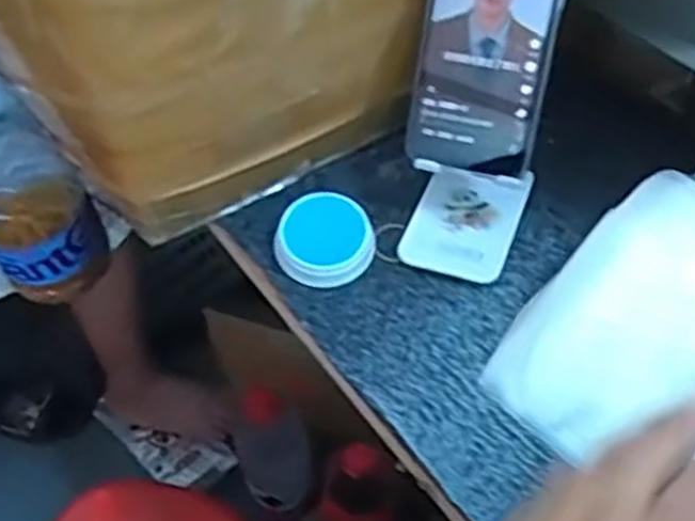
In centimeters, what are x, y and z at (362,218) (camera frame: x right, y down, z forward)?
(0.9, -2.7, 53.1)

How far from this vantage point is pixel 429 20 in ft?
1.62

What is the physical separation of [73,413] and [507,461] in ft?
3.03

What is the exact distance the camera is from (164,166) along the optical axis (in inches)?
20.38

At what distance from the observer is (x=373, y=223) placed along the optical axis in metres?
0.55

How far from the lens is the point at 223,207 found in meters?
0.57

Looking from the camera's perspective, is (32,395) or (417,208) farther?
(32,395)

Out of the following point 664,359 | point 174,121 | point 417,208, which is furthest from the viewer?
point 417,208

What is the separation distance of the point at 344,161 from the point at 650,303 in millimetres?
236

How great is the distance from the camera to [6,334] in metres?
1.13

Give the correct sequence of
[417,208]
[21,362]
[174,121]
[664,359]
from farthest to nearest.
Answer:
[21,362] → [417,208] → [174,121] → [664,359]

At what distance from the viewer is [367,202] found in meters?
0.57

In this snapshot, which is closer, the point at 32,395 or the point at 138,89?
the point at 138,89

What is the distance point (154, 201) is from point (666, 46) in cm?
38.3

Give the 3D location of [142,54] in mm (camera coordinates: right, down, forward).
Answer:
(-118, -119, 473)

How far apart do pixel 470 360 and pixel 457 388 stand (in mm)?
20

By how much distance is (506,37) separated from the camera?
18.98 inches

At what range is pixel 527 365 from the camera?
478 mm

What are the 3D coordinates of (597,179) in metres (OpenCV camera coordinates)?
(0.180, -0.058, 0.604)

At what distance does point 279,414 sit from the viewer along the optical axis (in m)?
0.92

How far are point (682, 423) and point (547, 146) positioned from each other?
30.4cm

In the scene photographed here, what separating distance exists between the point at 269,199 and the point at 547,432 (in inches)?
9.56

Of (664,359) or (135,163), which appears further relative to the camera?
(135,163)
